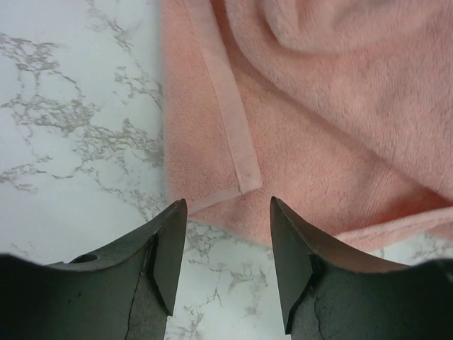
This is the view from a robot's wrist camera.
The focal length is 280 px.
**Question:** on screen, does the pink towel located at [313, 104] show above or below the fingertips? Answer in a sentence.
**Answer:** In the picture, the pink towel located at [313, 104] is above the fingertips.

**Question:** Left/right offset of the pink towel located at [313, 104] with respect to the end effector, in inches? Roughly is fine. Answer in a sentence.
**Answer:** Measured sideways from the fingers, the position of the pink towel located at [313, 104] is 2 in to the right.

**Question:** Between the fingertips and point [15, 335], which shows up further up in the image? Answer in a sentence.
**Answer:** The fingertips are further up in the image.

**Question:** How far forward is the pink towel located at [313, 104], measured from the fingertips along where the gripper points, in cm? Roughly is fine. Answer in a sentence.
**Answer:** The along-axis distance from the fingertips to the pink towel located at [313, 104] works out to 6 cm.

